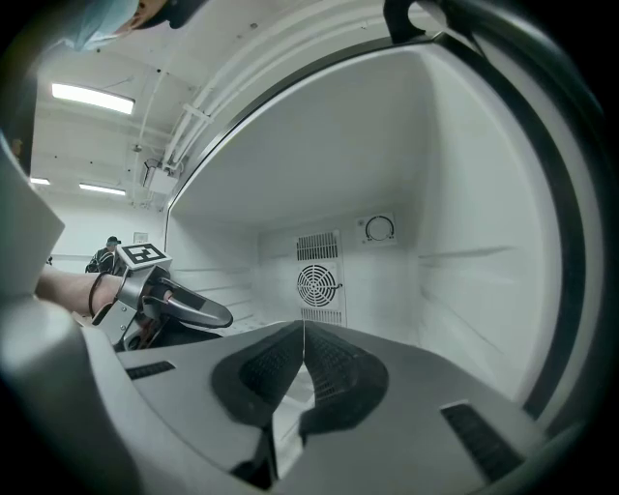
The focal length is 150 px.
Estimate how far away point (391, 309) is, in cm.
20.2
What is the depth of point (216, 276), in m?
0.27
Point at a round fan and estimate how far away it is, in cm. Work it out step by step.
Location: (316, 286)
Endpoints: (301, 270), (331, 300)
Size in pixels = sqrt((331 - 301)^2 + (300 - 270)^2) = 42 px
Real size: about 7.9 cm
Depth = focal length * real size / size in pixels = 150 * 7.9 / 42 = 28.2 cm
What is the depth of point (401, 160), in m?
0.11
